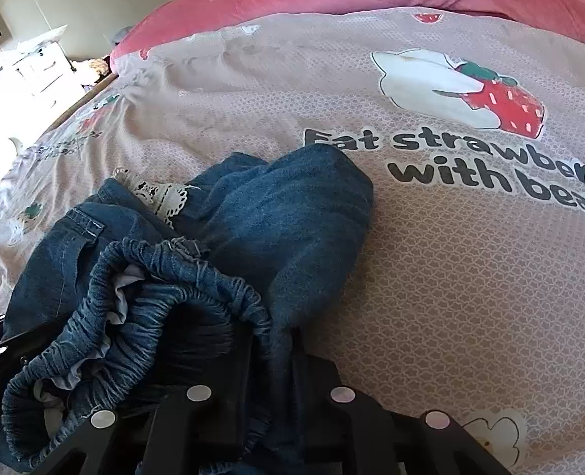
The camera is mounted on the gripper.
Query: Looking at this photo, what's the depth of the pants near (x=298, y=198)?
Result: 117 millimeters
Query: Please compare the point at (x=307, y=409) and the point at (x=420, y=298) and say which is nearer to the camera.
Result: the point at (x=307, y=409)
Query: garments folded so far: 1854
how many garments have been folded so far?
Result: 1854 garments have been folded so far.
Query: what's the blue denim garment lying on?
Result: it's lying on a sheet printed with strawberries and lettering.
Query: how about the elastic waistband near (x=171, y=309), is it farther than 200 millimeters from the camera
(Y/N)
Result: N
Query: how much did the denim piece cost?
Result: can't tell from the photo
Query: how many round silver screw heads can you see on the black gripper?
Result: there are four round silver screw heads on the gripper.
